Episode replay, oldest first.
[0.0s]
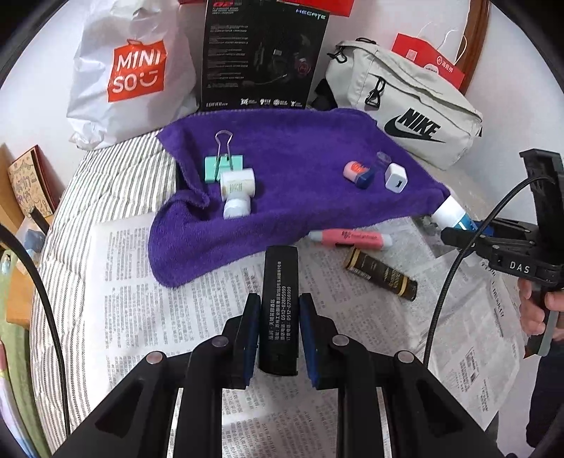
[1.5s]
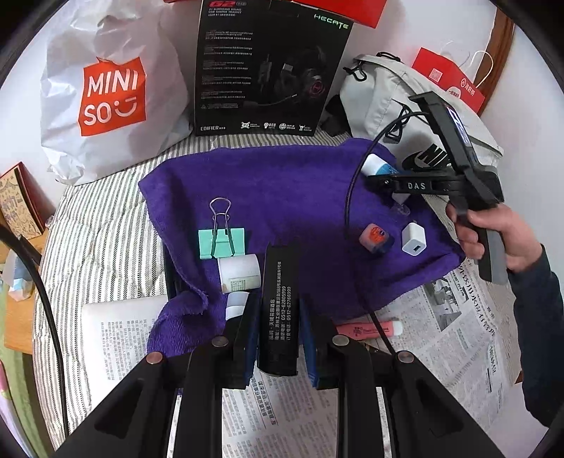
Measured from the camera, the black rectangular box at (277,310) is 11.8 cm away.
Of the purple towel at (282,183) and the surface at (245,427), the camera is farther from the purple towel at (282,183).
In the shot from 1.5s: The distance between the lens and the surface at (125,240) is 18.8 cm.
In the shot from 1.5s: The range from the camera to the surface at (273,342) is 11.0 cm.
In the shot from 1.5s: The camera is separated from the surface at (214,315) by 16.3 cm.
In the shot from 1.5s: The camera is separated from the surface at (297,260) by 13.6 cm.
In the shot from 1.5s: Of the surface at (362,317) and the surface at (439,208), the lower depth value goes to the surface at (362,317).
